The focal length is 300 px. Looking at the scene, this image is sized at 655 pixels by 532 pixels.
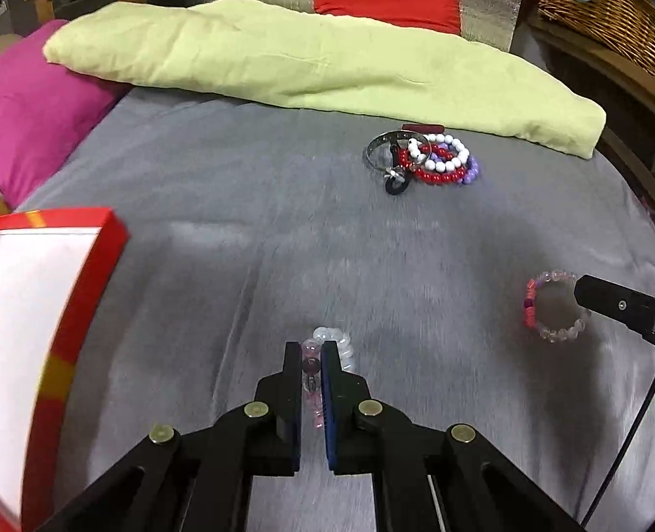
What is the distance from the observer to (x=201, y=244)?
0.679ft

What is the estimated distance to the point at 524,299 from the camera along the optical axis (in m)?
0.189

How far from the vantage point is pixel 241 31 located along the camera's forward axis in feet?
0.921

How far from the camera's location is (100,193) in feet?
0.788

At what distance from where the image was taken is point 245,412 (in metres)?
0.076

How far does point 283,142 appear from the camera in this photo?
29.1 cm

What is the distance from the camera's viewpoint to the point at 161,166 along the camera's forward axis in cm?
26.5

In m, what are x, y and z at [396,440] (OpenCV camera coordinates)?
(0.018, 0.044, 0.066)

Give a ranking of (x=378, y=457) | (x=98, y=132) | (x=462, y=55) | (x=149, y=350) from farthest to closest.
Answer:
(x=462, y=55), (x=98, y=132), (x=149, y=350), (x=378, y=457)

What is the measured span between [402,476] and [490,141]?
0.399 metres

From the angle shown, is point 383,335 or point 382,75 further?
point 382,75

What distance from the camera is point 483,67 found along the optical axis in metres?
0.338

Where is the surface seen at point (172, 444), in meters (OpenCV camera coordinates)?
(-0.039, 0.046, 0.060)

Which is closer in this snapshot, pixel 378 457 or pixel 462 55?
pixel 378 457

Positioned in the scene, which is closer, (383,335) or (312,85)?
(383,335)

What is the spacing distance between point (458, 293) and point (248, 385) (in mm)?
145

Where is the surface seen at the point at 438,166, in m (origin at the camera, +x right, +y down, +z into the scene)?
(0.101, -0.090, 0.251)

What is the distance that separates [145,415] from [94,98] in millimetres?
454

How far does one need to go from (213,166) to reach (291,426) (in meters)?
0.255

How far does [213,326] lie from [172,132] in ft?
0.876

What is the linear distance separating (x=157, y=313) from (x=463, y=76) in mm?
462

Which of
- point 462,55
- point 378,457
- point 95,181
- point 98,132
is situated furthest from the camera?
point 462,55

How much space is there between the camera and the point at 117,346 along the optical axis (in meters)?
0.153
